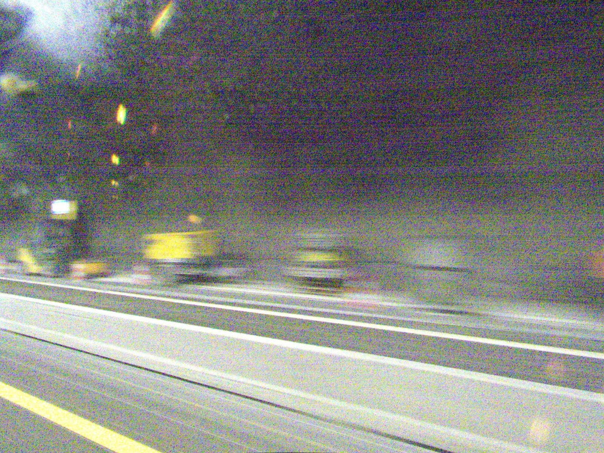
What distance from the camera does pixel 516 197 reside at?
349 inches

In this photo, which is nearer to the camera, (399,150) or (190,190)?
(399,150)

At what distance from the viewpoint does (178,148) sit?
1324 centimetres

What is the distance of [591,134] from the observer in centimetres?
791

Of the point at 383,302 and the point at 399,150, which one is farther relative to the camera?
the point at 399,150

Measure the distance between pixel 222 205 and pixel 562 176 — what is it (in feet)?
32.7

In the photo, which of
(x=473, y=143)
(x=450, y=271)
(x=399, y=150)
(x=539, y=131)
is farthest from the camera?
(x=399, y=150)

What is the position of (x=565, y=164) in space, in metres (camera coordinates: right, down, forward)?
(5.72, -1.29, 8.27)

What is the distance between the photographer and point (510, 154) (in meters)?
8.69

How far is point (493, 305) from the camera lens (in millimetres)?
7976

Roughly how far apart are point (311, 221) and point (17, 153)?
16.0 metres

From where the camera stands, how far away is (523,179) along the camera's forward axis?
869 cm

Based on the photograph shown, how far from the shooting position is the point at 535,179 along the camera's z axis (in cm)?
861

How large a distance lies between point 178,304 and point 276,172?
209 inches

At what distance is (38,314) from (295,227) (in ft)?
24.9

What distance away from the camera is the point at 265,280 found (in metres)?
11.9

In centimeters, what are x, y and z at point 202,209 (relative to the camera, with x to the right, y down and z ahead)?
(-375, -62, 1388)

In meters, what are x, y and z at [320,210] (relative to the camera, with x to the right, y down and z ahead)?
(0.57, -0.46, 11.41)

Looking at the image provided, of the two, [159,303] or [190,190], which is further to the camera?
[190,190]

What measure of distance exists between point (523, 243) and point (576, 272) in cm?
115

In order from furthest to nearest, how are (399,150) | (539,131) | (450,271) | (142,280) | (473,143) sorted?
(142,280) > (399,150) > (473,143) > (539,131) > (450,271)

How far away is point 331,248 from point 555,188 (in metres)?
5.16

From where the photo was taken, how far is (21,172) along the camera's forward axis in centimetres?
1905
